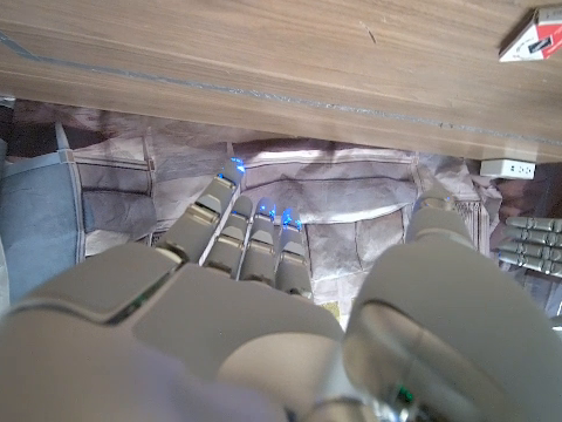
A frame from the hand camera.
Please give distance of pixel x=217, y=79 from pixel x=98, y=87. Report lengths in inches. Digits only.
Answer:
9.0
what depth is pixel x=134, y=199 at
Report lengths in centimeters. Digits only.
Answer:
60.4
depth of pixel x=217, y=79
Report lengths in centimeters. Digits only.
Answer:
36.9
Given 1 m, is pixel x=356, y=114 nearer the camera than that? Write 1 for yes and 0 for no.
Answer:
1
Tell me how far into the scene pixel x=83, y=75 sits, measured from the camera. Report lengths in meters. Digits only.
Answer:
0.394
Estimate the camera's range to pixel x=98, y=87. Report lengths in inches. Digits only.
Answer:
17.4
